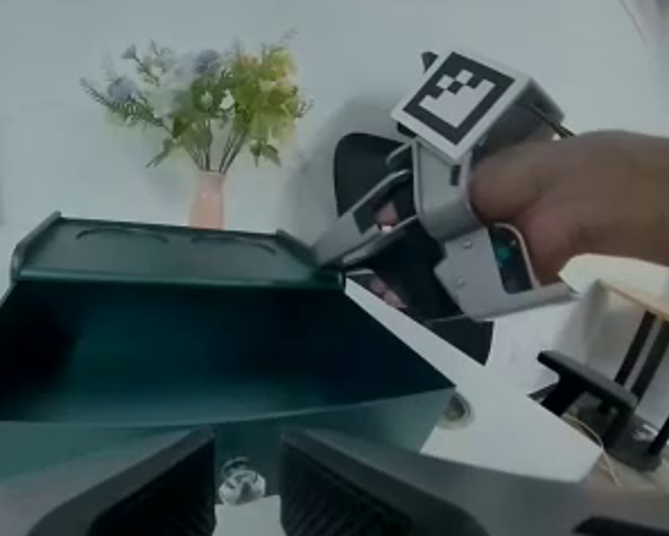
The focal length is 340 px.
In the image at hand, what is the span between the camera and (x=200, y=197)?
470 millimetres

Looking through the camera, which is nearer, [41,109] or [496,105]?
[496,105]

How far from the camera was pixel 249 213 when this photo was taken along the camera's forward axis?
635 mm

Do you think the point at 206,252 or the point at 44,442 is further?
the point at 206,252

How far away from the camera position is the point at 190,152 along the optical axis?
451 millimetres

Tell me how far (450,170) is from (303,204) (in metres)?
0.528

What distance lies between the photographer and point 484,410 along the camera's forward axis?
0.280 metres

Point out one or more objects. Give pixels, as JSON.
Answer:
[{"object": "knob", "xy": [242, 480]}]

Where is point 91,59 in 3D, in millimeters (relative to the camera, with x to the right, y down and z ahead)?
(-371, -345, 402)

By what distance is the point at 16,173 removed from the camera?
1.267 ft

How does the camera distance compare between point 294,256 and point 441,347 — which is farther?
point 441,347

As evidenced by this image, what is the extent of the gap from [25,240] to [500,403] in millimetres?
391

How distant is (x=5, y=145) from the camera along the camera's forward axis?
363 mm

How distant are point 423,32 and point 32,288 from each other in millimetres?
902

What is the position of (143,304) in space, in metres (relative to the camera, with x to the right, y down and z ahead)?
(-0.123, 0.025, 0.198)

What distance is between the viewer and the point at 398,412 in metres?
0.168

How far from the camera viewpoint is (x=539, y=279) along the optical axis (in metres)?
0.184

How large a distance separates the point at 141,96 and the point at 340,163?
0.367 metres
